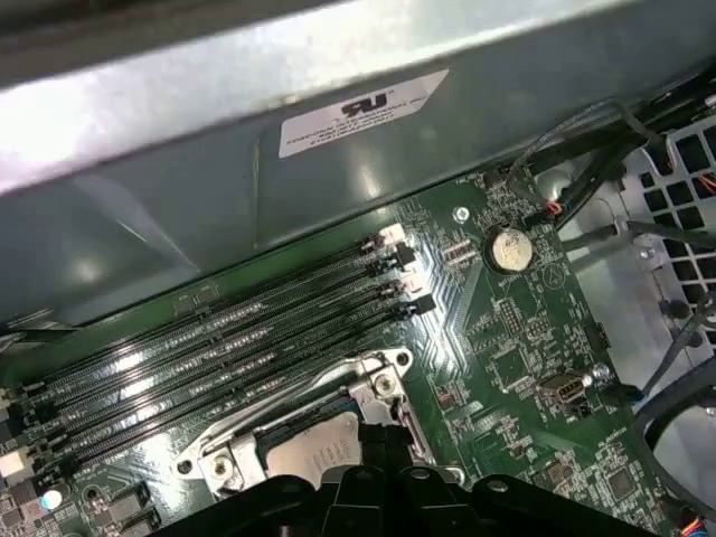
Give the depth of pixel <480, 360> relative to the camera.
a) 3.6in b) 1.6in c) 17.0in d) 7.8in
d)

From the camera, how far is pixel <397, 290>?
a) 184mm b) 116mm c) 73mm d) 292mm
a)

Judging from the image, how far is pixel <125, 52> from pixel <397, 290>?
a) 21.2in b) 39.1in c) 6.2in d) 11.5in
c)

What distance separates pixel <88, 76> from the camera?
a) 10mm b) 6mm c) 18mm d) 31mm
d)

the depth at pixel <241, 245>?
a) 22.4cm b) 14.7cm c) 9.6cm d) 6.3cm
b)

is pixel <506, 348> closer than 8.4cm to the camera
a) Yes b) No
b)

